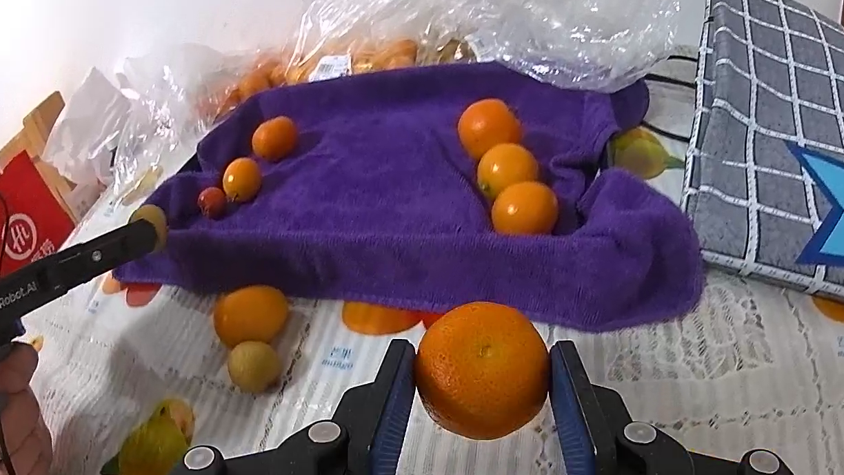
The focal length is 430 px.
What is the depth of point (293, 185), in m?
0.29
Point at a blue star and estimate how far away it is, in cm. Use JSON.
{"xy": [840, 161], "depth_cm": 20.3}
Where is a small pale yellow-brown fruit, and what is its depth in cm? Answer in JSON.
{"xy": [255, 366], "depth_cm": 17.0}
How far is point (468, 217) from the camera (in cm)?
23.6
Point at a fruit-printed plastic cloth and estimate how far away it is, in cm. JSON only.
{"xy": [716, 395], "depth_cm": 14.7}
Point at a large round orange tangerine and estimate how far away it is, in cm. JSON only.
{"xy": [483, 368], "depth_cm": 10.6}
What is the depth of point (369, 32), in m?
0.41
